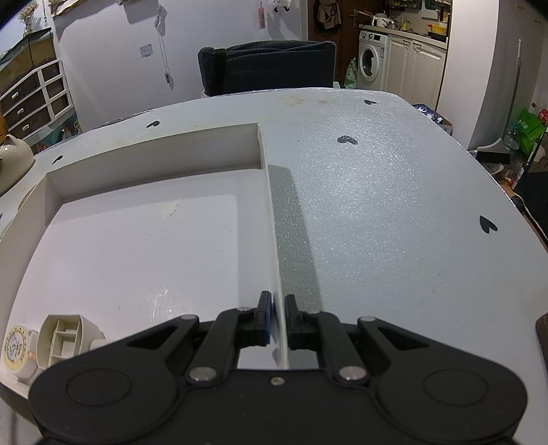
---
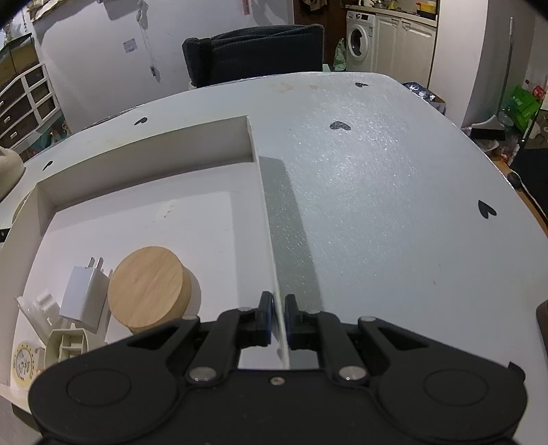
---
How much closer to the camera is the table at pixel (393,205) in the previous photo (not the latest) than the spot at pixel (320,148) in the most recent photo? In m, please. 0.044
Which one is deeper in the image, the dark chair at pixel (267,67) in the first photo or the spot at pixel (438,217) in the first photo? dark chair at pixel (267,67) in the first photo
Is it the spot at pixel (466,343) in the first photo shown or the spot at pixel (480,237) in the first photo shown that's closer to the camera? spot at pixel (466,343) in the first photo shown
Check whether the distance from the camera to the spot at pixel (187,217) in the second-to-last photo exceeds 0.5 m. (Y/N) N
